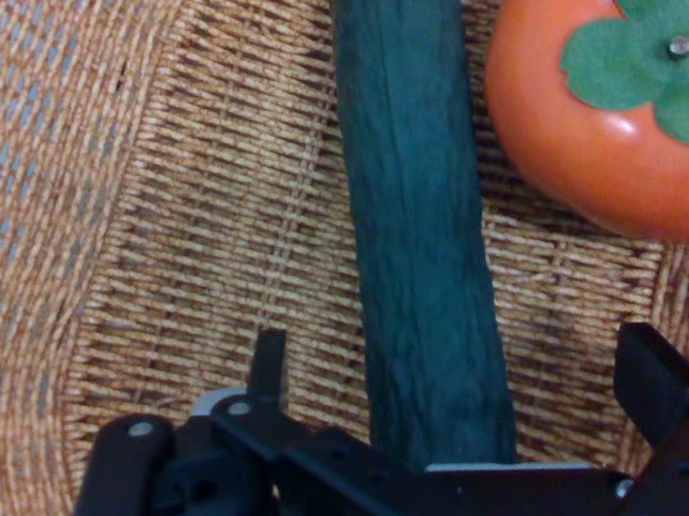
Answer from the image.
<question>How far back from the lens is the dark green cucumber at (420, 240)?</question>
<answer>Around 19.1 centimeters.</answer>
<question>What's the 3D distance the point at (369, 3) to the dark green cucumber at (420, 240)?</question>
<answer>About 6.8 centimeters.</answer>
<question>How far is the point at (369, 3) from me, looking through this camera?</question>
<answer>It's 20.5 centimeters away.</answer>
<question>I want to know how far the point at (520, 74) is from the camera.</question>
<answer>It's roughly 18.1 centimeters from the lens.</answer>
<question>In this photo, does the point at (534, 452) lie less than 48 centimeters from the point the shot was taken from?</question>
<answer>Yes.</answer>
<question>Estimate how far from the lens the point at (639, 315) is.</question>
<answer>That's 22.1 centimeters.</answer>
